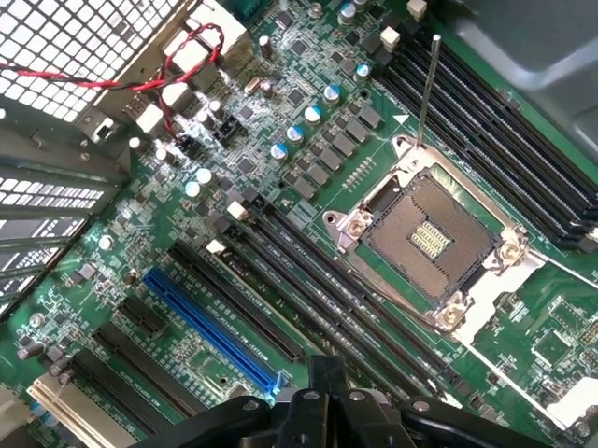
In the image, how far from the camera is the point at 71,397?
19.5cm

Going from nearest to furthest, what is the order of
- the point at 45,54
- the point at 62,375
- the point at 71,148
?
the point at 45,54
the point at 71,148
the point at 62,375

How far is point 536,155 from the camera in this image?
19.8cm

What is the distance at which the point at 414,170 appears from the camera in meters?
0.195

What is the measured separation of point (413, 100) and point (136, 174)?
15.5 centimetres

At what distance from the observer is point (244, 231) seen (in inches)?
7.89

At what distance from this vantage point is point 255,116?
20.1cm

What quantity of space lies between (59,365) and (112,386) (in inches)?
1.18

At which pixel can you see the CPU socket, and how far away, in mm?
[434,233], 201 mm

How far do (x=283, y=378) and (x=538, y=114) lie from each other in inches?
7.92

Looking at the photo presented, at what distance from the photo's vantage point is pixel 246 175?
202 millimetres

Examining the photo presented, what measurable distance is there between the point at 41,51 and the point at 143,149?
76 mm

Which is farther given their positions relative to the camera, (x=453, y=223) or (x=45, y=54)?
(x=453, y=223)

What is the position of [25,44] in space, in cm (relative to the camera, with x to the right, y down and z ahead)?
(-8.8, -5.9, 11.7)

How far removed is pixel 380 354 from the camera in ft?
0.664

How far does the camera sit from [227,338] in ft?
0.641

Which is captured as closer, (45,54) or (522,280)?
(45,54)

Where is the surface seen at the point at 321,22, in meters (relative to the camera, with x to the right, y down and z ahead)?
(0.013, -0.112, 0.199)
